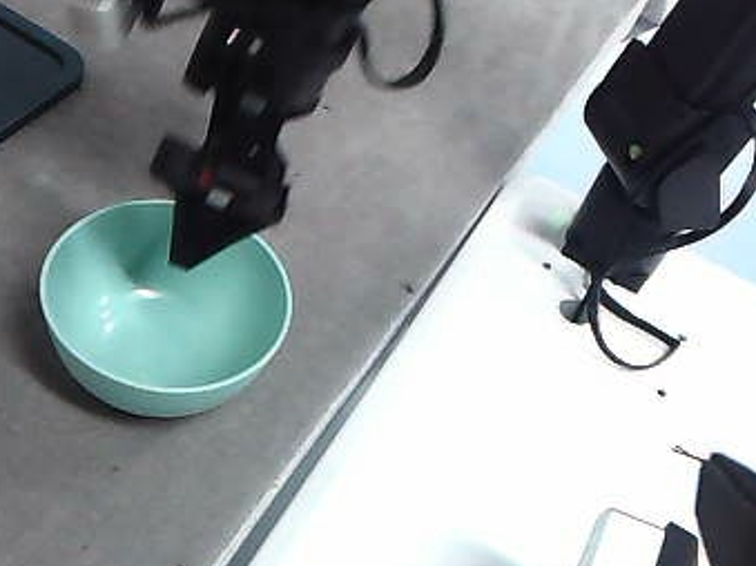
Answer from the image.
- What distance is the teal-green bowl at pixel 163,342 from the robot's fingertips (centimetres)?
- 42.2 cm.
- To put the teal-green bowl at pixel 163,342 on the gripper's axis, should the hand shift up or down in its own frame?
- Down.
